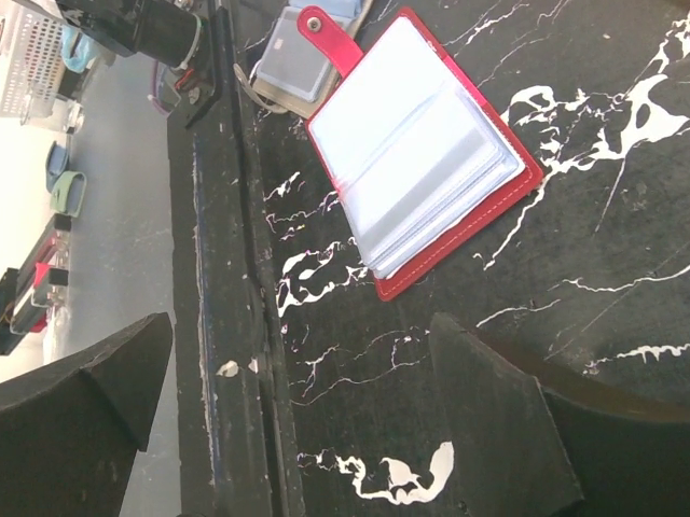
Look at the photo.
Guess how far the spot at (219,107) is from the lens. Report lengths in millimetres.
From where the picture was taken, the spot at (219,107) is about 466 mm away.
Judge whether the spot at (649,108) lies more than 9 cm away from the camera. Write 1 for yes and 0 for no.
1
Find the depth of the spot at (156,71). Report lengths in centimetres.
Relative to the camera, the spot at (156,71) sits at a depth of 60.0 cm.
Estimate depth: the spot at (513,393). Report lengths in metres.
Along the camera's viewing axis, the spot at (513,393) is 0.093 m out.
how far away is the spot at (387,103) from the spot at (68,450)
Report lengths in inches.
A string stretched from the spot at (68,450) to the spot at (387,103) would measure 9.9 in.
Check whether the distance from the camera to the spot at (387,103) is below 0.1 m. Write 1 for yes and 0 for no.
0
